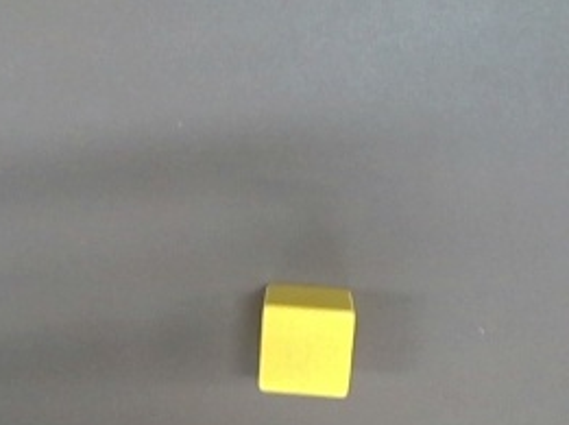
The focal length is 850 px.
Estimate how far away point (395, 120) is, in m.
0.47
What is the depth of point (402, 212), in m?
0.48
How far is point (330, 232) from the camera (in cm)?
48.5
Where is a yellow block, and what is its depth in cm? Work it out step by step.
Location: (306, 341)
Endpoints: (260, 337), (354, 344)
Span in the image = sqrt((354 - 260)^2 + (344 - 337)^2) = 94 px
Real span: about 5.0 cm
Depth = focal length * real span / span in the image = 850 * 5.0 / 94 = 45.2 cm
